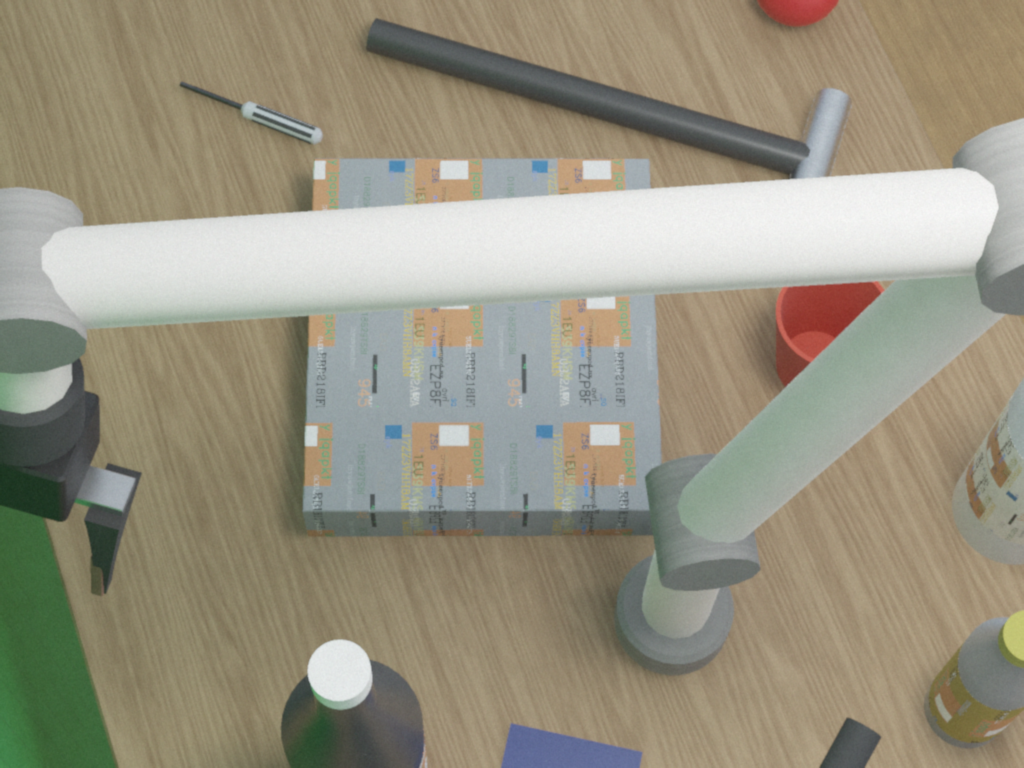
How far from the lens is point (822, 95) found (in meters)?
1.43

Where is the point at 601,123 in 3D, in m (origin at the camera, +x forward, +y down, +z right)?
(1.448, -0.185, 0.064)

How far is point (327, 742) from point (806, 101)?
2.115ft

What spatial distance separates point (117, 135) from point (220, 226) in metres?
0.62

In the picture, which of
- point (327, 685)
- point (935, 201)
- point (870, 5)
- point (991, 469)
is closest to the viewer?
point (935, 201)

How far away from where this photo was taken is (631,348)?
1.32 meters

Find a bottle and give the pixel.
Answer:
(352, 714)

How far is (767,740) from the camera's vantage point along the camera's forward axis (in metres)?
1.28

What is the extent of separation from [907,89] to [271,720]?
51.43 inches

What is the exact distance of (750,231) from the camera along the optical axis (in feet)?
2.66

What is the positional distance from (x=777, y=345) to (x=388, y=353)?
0.833 ft

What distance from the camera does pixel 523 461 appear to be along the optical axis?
1.29 metres

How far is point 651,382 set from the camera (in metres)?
1.32

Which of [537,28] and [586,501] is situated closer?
[586,501]

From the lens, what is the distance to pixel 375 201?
1.36 meters

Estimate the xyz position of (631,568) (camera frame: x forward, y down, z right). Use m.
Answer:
(1.319, 0.119, 0.077)

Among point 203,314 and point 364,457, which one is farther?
point 364,457

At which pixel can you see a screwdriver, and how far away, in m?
(267, 117), 1.431 m

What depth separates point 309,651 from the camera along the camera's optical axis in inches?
50.91
